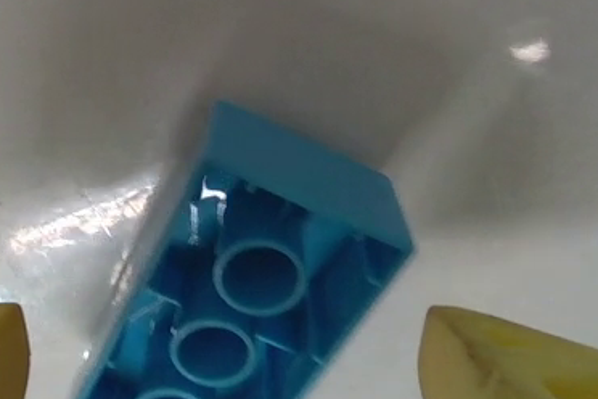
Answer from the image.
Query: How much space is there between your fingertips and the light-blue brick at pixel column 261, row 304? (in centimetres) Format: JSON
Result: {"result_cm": 0.9}
